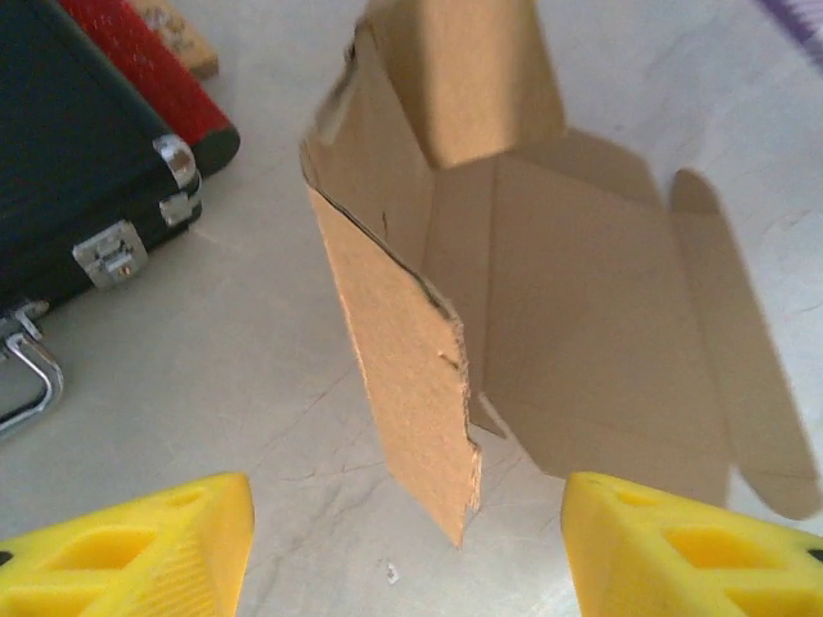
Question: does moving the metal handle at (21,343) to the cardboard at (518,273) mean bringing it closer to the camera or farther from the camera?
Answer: farther

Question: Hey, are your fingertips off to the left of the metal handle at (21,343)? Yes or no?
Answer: No

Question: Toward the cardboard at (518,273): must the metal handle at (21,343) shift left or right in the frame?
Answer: right

